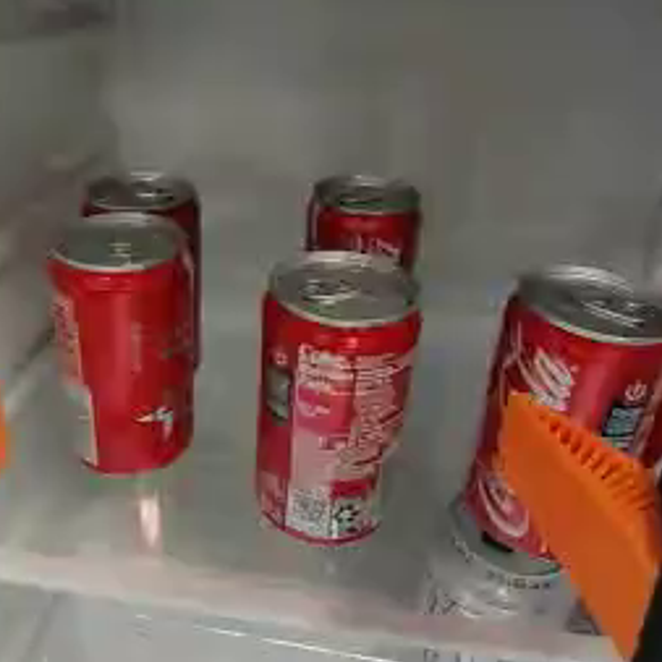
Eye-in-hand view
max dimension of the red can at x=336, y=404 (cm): 11
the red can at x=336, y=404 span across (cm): 5
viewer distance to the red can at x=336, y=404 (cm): 21
